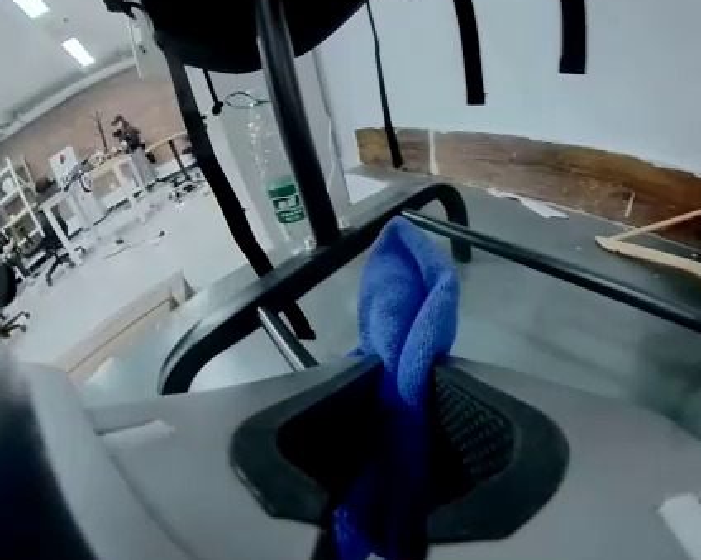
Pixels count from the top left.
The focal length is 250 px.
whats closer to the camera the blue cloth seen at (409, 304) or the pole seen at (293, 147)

The blue cloth

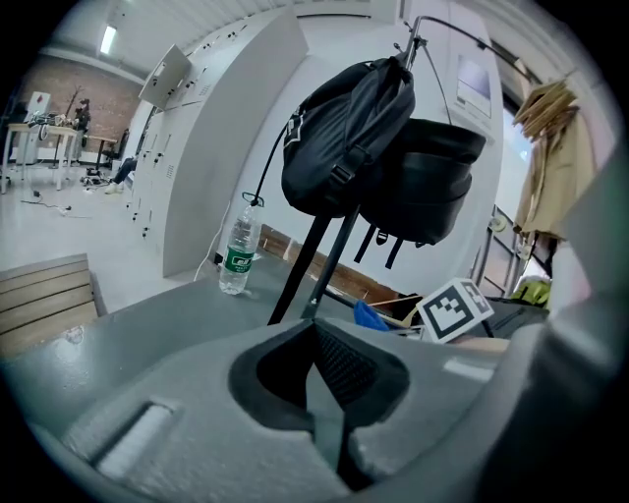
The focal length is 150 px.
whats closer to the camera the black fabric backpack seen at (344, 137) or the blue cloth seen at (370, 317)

The black fabric backpack

